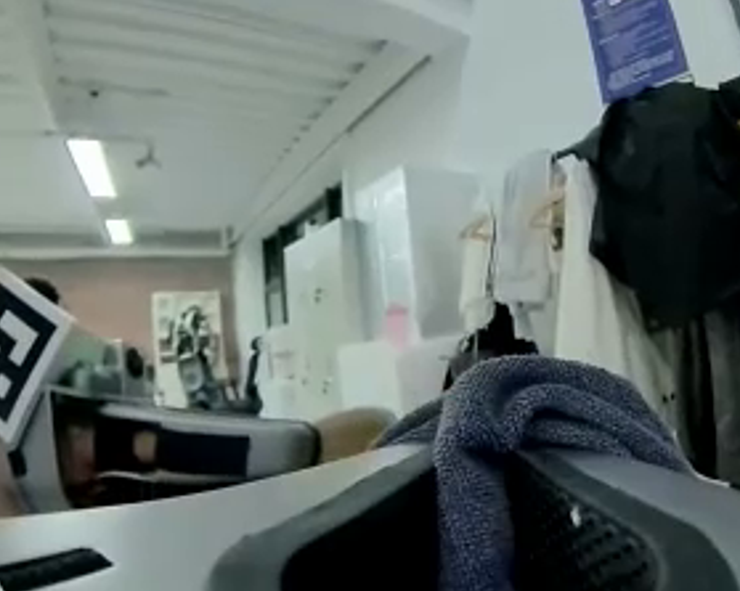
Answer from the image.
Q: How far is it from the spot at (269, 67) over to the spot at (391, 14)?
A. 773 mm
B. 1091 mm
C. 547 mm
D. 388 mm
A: B
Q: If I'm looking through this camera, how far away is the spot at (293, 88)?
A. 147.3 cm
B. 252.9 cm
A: B
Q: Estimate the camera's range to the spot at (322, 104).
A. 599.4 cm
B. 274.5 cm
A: B
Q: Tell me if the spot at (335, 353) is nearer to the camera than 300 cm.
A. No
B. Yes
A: B
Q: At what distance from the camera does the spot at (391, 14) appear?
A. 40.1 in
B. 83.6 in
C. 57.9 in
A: C
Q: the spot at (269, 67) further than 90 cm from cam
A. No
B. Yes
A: B
